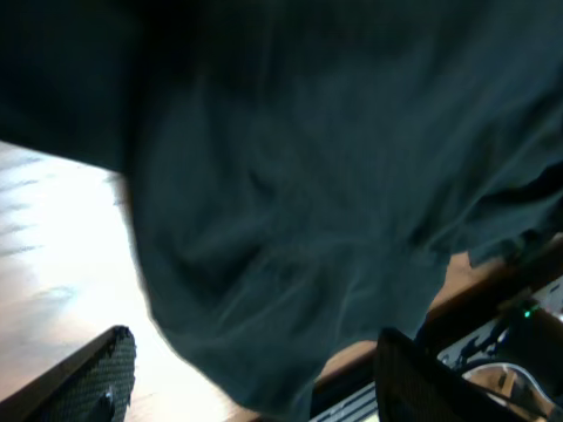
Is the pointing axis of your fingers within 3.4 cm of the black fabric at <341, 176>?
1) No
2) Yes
1

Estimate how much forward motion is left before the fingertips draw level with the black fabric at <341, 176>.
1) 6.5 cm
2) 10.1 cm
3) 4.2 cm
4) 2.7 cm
2

